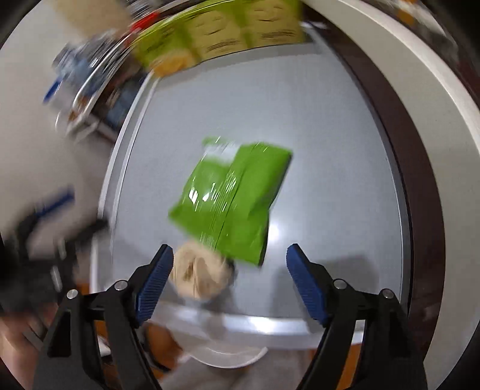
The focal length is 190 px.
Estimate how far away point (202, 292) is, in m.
0.136
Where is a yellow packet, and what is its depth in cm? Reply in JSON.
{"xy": [162, 52], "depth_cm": 24.8}
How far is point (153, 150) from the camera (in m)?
0.246
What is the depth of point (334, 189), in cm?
15.1
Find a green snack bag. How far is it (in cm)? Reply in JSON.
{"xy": [230, 190], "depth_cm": 15.1}
